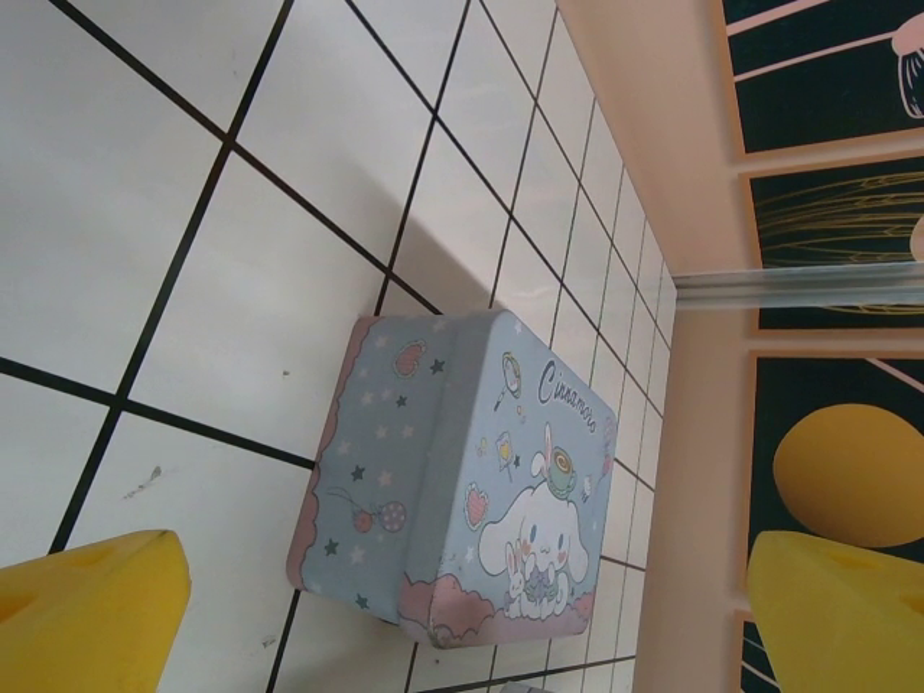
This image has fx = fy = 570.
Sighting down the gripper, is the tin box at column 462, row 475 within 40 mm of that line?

no

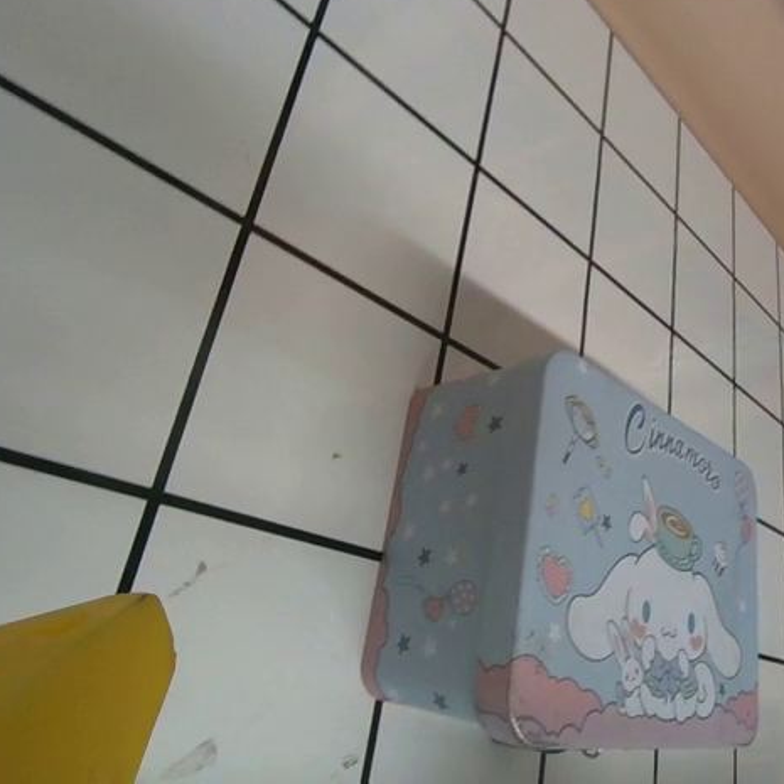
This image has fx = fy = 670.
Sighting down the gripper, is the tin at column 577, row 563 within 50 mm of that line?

no

